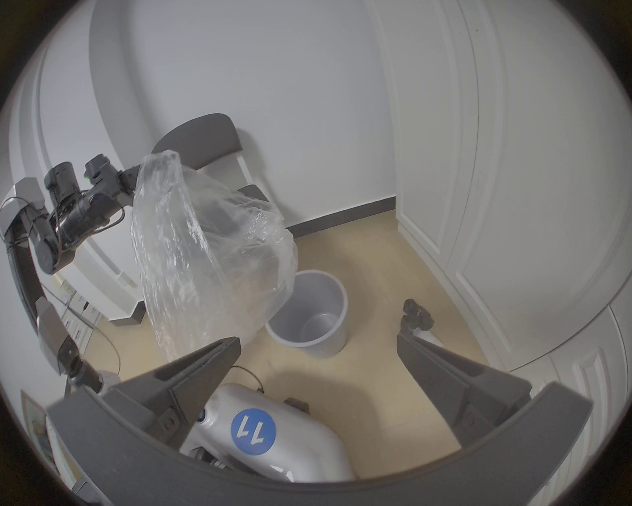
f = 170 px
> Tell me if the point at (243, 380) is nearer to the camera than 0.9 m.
yes
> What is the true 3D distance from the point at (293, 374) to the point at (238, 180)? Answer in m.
0.904 m
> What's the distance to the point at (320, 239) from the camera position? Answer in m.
1.007 m
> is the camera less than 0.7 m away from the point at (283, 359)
yes
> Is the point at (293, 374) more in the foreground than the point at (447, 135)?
no
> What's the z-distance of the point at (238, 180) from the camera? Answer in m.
0.792 m
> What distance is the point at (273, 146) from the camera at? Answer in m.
0.715 m
